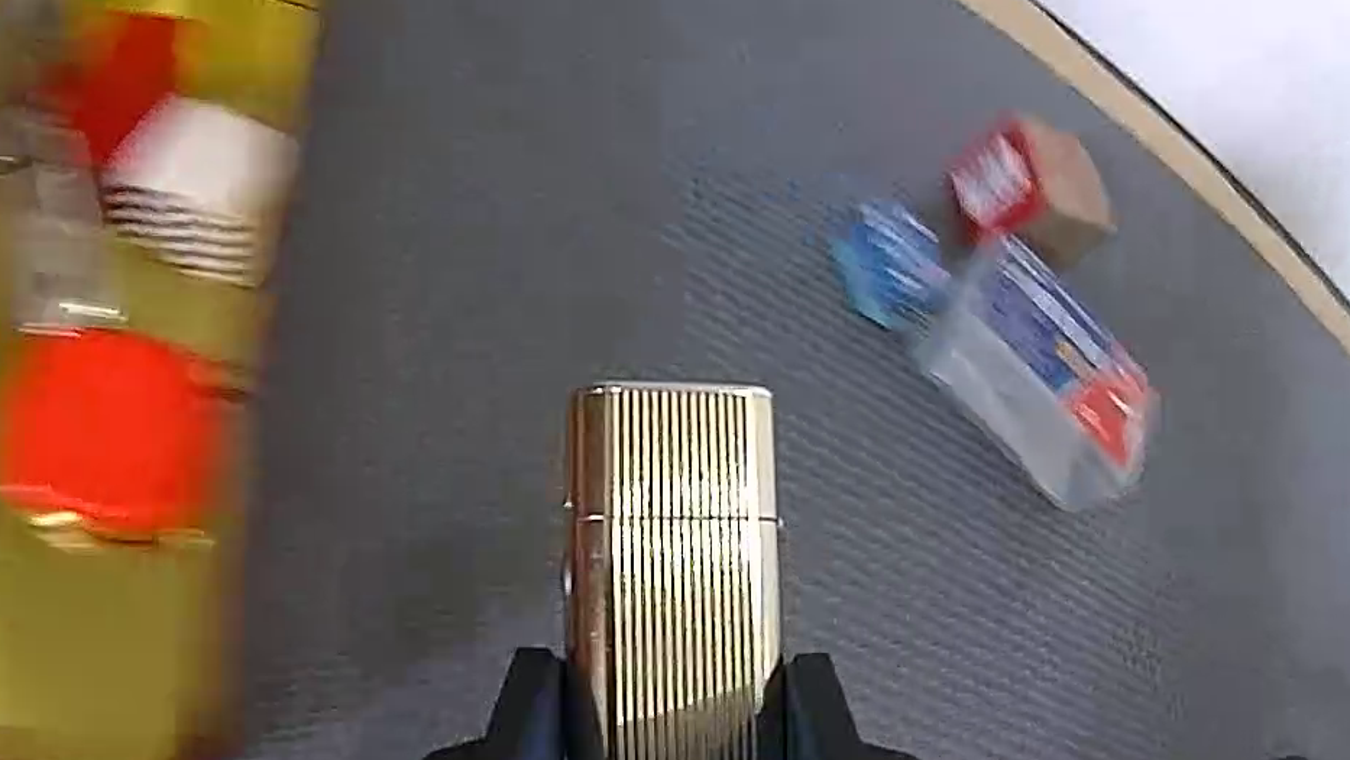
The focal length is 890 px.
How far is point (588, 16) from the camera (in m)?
0.309
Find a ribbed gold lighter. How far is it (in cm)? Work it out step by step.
Location: (672, 584)
Opposite edges: (571, 683), (773, 679)
Size in the image = sqrt((773 - 571)^2 + (683 - 679)^2) = 202 px
Physical size ≈ 2.7 cm
Depth = focal length * physical size / size in the image = 890 * 2.7 / 202 = 11.9 cm
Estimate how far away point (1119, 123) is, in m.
0.459
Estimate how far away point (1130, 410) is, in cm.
30.6
